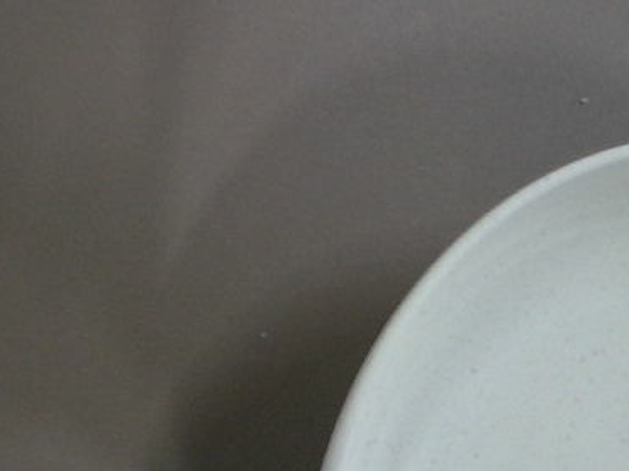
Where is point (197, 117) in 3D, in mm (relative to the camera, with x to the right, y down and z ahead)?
(-31, -31, 205)

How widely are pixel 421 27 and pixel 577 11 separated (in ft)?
0.18

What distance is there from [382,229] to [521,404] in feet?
0.19

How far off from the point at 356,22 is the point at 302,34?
0.02 m

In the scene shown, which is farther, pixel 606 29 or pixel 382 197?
pixel 606 29

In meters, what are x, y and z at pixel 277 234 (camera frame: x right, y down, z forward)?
(-0.010, 0.000, 0.213)

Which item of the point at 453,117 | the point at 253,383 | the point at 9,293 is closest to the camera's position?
the point at 9,293

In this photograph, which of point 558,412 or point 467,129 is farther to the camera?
point 467,129

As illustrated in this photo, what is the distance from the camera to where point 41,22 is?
191 millimetres

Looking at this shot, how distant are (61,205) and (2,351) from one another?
0.04 m

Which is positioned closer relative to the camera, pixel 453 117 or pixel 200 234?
pixel 200 234

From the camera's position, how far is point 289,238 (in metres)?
0.21

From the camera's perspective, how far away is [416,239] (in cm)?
22.8

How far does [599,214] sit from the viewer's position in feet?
0.66

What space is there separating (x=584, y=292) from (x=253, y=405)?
90mm

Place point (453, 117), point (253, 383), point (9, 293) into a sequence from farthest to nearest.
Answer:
point (453, 117)
point (253, 383)
point (9, 293)

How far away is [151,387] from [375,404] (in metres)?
0.06

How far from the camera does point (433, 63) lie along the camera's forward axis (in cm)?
23.0

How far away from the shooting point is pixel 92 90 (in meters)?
0.20

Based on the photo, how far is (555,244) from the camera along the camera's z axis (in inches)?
7.85

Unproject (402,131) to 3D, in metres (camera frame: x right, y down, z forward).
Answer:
(0.025, -0.030, 0.226)

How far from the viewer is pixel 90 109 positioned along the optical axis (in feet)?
0.64

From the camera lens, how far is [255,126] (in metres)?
0.21
